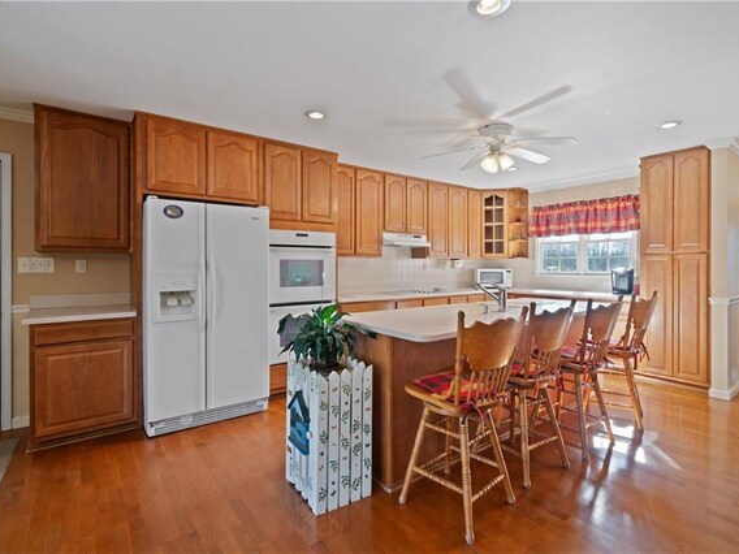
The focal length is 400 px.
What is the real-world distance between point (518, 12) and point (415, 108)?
1.14 m

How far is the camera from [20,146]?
3108 millimetres

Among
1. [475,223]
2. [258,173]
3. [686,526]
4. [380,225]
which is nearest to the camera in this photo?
[686,526]

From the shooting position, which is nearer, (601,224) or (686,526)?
(686,526)

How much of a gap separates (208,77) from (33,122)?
174cm

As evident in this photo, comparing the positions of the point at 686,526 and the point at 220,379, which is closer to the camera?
the point at 686,526

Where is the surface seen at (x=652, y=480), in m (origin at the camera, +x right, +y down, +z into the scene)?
(1.59, 1.14, 2.18)

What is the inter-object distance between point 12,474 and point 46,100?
7.82 feet

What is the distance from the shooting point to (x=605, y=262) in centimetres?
504

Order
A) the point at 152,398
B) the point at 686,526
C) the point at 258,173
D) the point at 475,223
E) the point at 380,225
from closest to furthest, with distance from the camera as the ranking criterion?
the point at 686,526, the point at 152,398, the point at 258,173, the point at 380,225, the point at 475,223

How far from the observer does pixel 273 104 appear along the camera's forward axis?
111 inches

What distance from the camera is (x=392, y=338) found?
217 cm

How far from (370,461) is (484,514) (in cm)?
62

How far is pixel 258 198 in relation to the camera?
3504mm

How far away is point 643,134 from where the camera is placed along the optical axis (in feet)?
11.0

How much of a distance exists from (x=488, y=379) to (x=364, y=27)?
1767 mm

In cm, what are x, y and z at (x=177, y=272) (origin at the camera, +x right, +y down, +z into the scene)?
(-140, -3, 298)

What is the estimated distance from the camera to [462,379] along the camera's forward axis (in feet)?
6.69

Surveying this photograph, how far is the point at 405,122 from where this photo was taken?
3.14 metres

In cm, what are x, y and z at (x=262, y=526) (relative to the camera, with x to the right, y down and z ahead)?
(-50, 116, 189)

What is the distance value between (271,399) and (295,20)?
2.97 m

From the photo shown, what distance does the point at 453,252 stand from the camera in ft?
18.5

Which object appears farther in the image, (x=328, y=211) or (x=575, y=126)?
(x=328, y=211)
